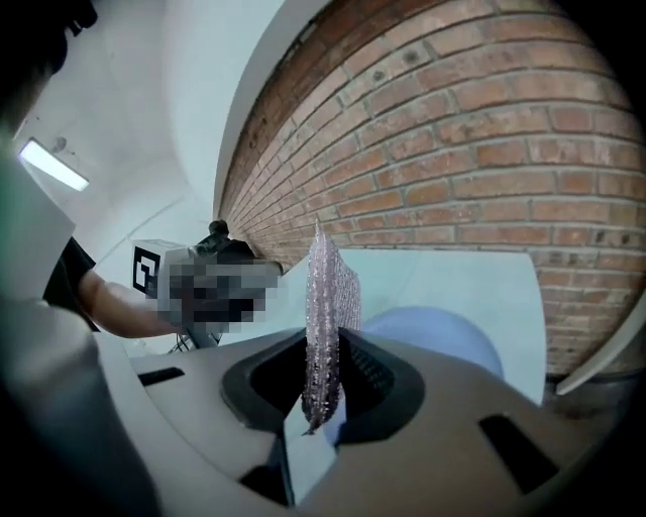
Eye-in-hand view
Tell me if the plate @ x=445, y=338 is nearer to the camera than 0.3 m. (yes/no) Yes
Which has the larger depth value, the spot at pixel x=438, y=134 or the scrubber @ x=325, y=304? The spot at pixel x=438, y=134
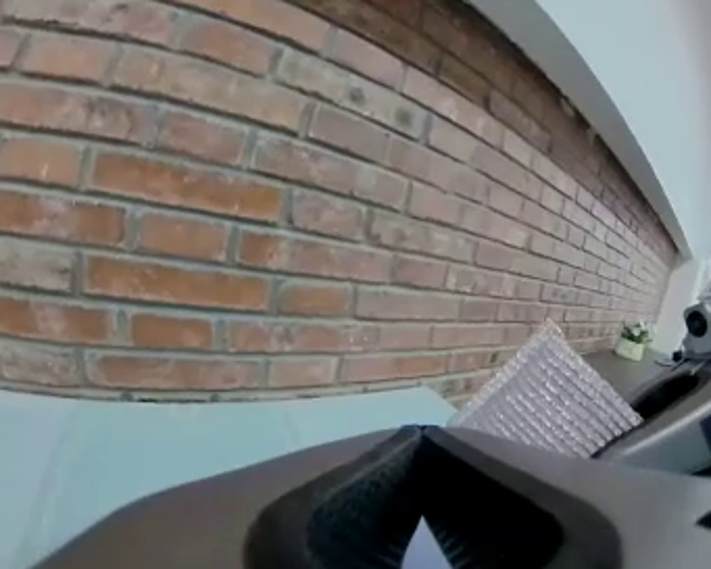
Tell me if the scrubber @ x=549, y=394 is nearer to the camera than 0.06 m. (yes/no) No
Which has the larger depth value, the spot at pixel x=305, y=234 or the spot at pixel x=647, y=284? The spot at pixel x=647, y=284
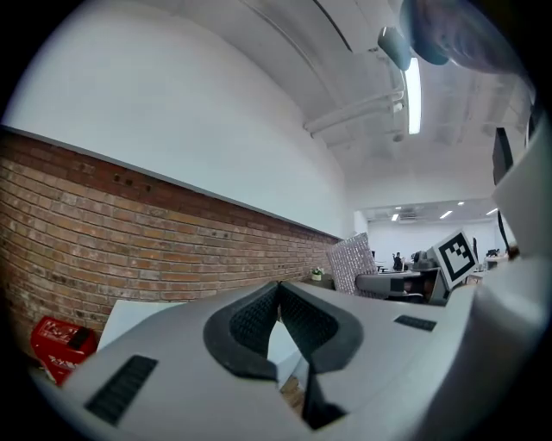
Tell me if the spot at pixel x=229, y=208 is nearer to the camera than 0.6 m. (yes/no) No
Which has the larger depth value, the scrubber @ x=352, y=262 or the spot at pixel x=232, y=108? The spot at pixel x=232, y=108
